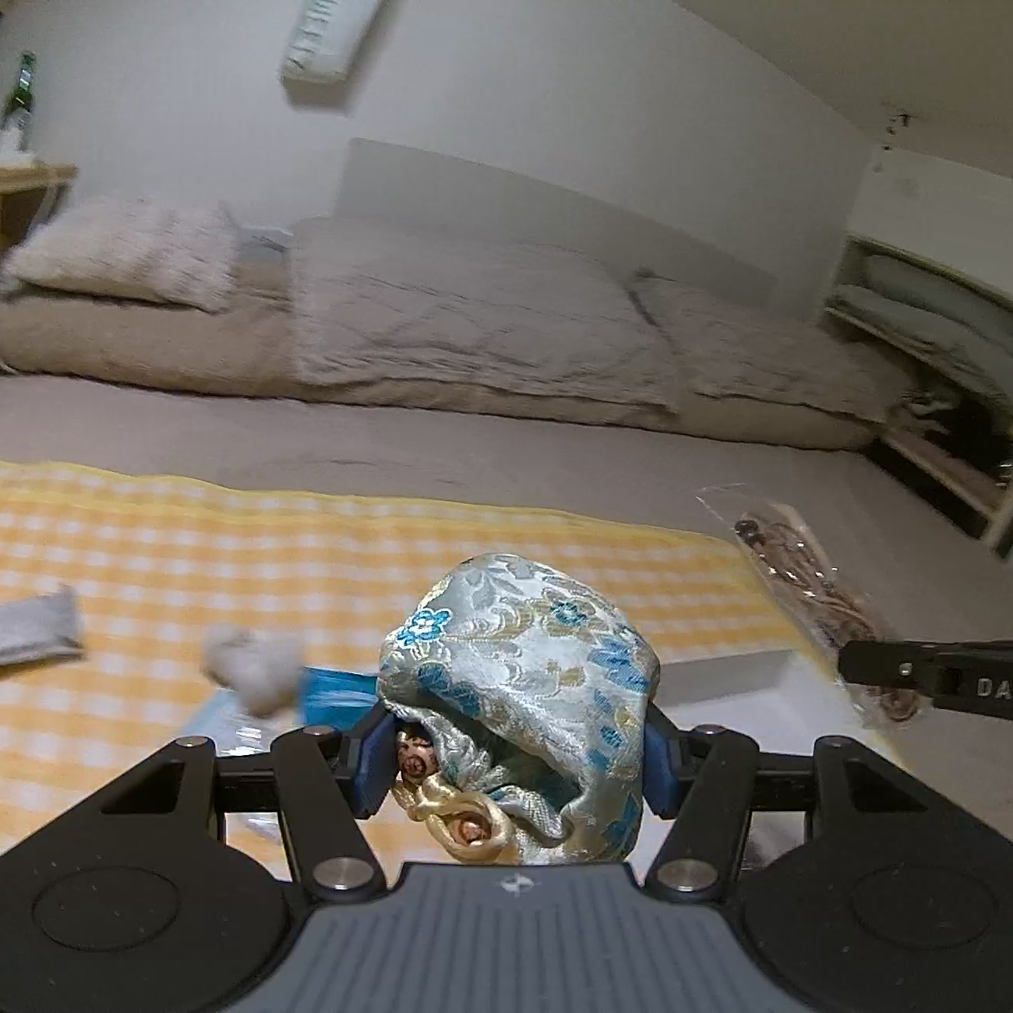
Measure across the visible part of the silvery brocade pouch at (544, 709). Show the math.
True size: about 5.9 cm
Opposite edges: (384, 705), (646, 713)
Size in the image = sqrt((646 - 384)^2 + (713 - 705)^2) = 262 px
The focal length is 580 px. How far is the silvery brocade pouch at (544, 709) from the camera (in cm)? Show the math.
Depth = focal length * true size / size in the image = 580 * 5.9 / 262 = 13.1 cm
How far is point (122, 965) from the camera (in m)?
0.037
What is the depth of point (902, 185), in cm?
113.5
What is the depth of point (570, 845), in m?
0.111
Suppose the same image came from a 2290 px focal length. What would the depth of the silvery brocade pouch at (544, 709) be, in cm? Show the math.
Depth = focal length * true size / size in the image = 2290 * 5.9 / 262 = 51.6 cm
